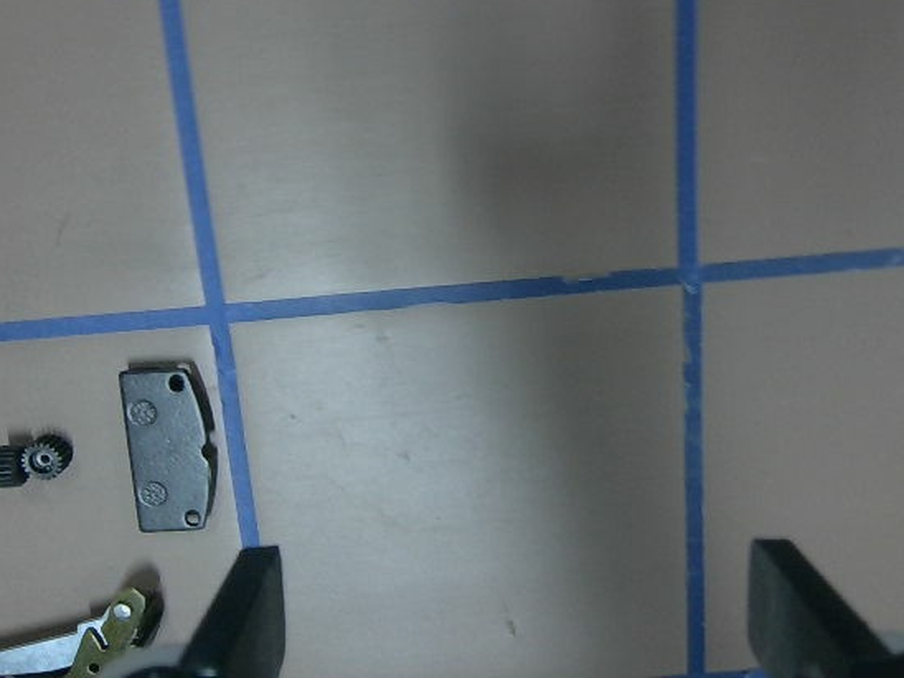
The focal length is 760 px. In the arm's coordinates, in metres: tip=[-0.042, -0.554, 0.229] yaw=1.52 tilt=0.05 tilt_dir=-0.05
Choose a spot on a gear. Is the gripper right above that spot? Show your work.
Gear: at (45, 459)
Going straight down, the gripper lands at: (478, 322)
Offset right in the image ≈ -0.229 m
Offset up in the image ≈ -0.069 m
Image right, in the arm's axes = (cos(yaw), sin(yaw)) = (cos(1.52), sin(1.52)) = (0.051, 0.999)
Image up, in the arm's axes = (-sin(yaw), cos(yaw)) = (-0.999, 0.051)
Move = offset right · image right + offset up · image up = -0.229 · (0.051, 0.999) + (-0.069) · (-0.999, 0.051) = (0.057, -0.232) m
Target = tip + move = (-0.042, -0.554) + (0.057, -0.232) = (0.015, -0.786) m
Distance to move = √(0.057² + (-0.232)²) = 0.239 m
Lined up (within 0.02 m)? 0.239 ≥ 0.02, so no
